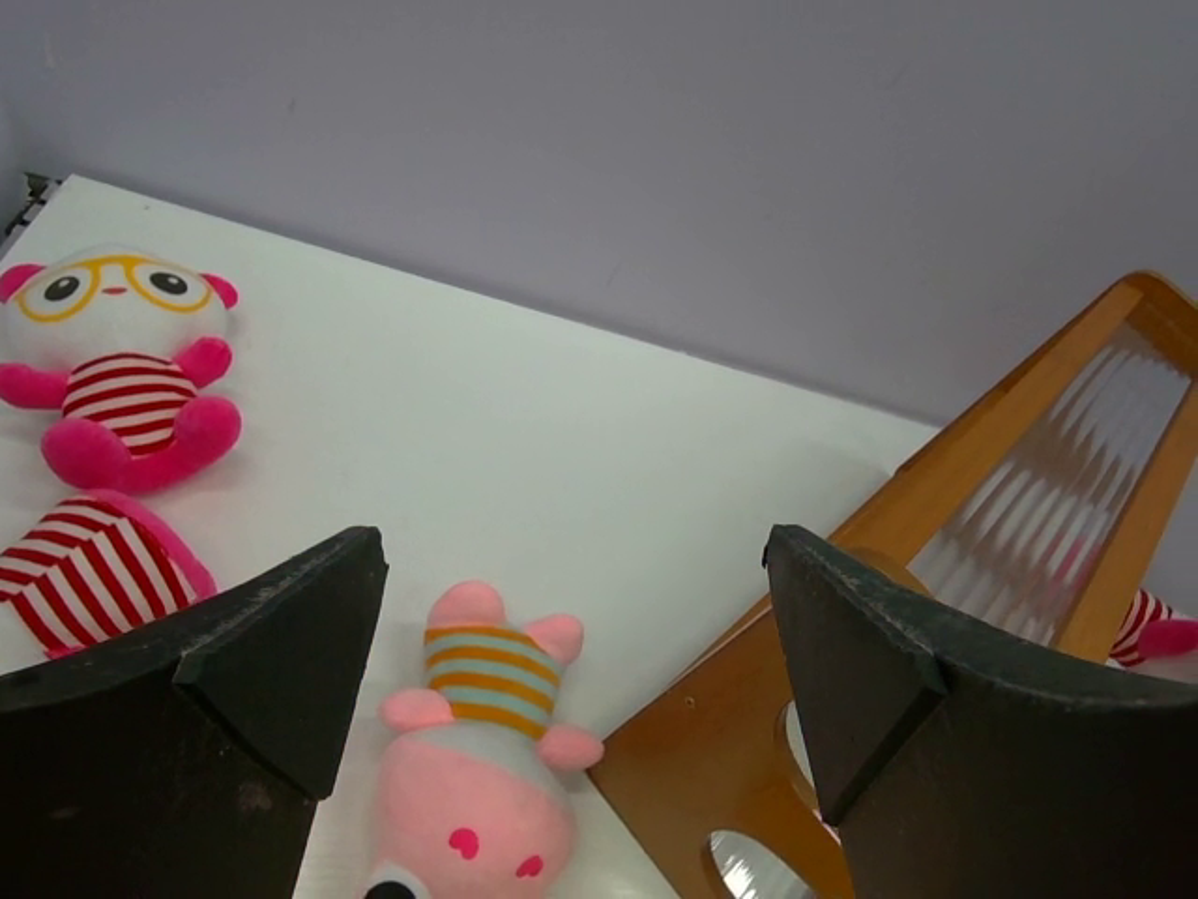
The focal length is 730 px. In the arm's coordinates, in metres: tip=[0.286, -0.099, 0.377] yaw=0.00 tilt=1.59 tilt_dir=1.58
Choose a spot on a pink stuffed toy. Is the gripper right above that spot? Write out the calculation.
Pink stuffed toy: at (476, 819)
Spot straight below the gripper: (364, 864)
Gap right in the image ≈ 0.046 m
Gap up in the image ≈ 0.015 m
Image right, in the arm's axes = (cos(yaw), sin(yaw)) = (cos(0.00), sin(0.00)) = (1.000, 0.000)
Image up, in the arm's axes = (-sin(yaw), cos(yaw)) = (0.000, 1.000)
Move = gap right * image right + gap up * image up = 0.046 * (1.000, 0.000) + 0.015 * (0.000, 1.000) = (0.046, 0.015) m
Target = tip + move = (0.286, -0.099) + (0.046, 0.015) = (0.332, -0.084) m
Distance to move = sqrt(0.046^2 + 0.015^2) = 0.048 m
Lined up (within 0.02 m)? 0.048 >= 0.02, so no
